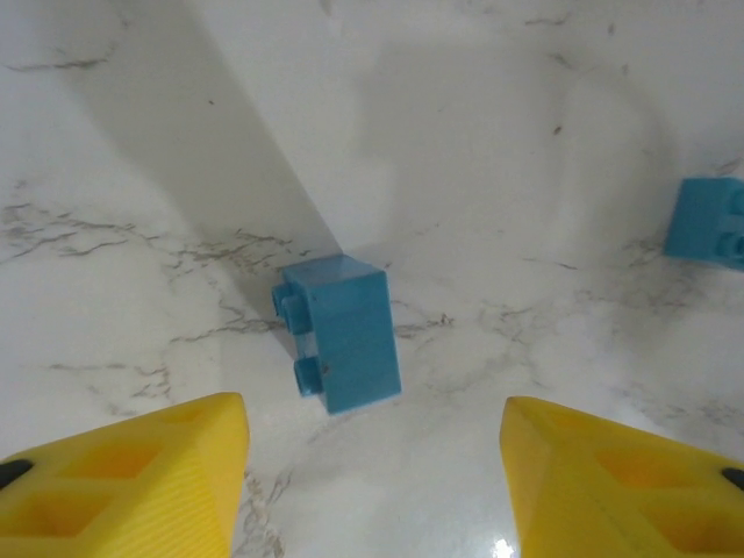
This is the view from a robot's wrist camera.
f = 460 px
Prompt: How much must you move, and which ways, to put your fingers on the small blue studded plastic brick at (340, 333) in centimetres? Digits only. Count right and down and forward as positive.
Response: -0.8, -1.1, +1.6

